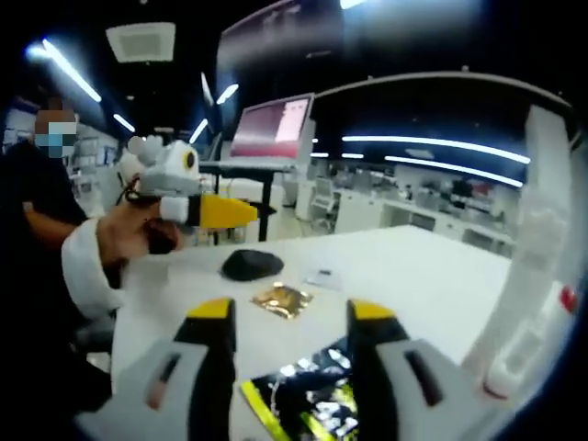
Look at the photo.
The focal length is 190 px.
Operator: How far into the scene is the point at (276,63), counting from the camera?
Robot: Depth: 19.3 in.
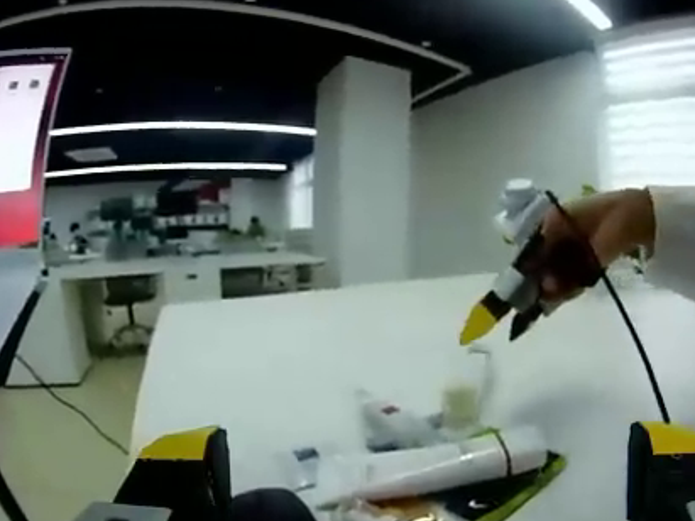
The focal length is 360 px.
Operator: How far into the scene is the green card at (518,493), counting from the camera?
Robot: Depth: 8.2 in.
